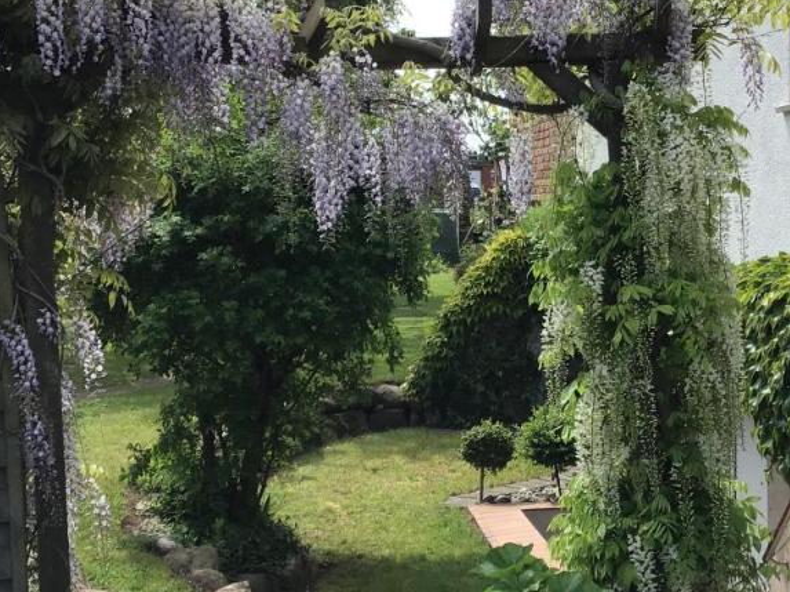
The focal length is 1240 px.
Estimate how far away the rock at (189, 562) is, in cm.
818.8
